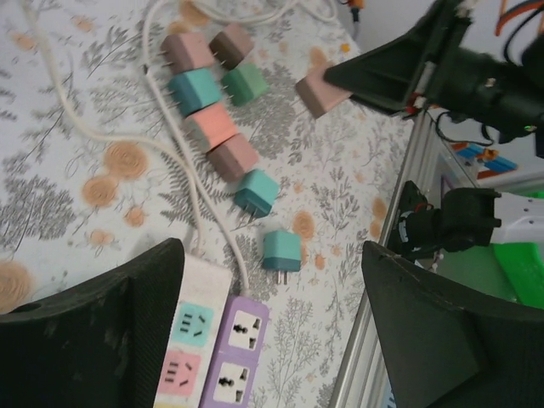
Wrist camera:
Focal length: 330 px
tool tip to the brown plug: 230 millimeters
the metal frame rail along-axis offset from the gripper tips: 88 millimeters
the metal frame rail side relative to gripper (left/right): right
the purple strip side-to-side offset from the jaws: left by 33 millimeters
